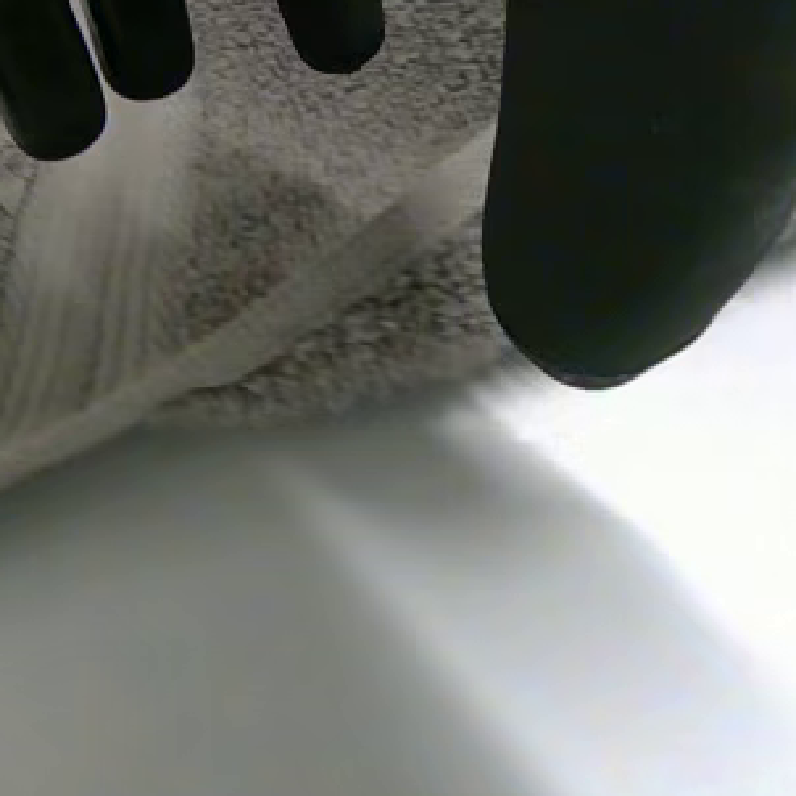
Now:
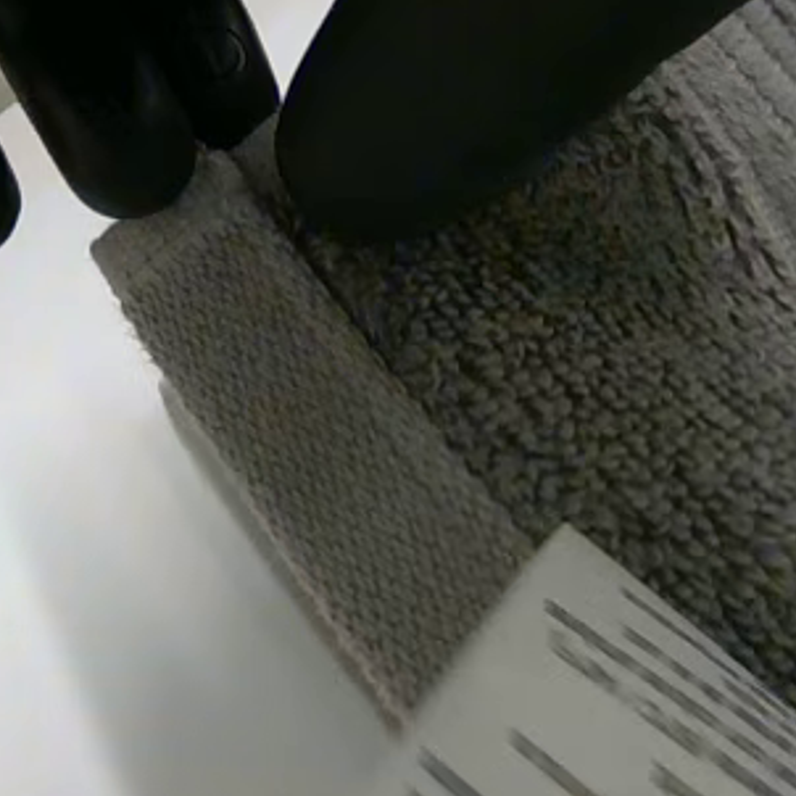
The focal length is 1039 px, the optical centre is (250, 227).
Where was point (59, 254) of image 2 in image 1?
out of view
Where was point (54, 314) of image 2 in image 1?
out of view
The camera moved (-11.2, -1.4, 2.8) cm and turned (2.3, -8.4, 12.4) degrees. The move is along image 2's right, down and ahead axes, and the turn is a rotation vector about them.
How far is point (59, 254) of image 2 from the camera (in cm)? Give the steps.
Same point in image 1: out of view, so can't triangulate
Depth: about 45.3 cm
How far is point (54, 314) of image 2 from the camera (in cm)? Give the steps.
Same point in image 1: out of view, so can't triangulate
Depth: about 41.7 cm
